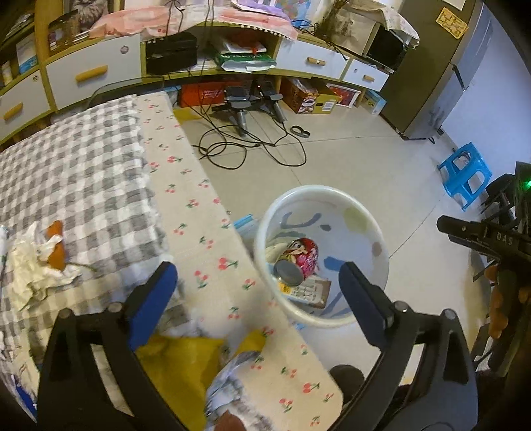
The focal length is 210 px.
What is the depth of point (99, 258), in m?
0.15
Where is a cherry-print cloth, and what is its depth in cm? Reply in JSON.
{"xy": [185, 208], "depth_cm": 20.8}
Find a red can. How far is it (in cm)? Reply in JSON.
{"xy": [295, 264], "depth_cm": 28.0}
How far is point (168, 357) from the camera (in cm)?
11.5
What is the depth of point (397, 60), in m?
0.84
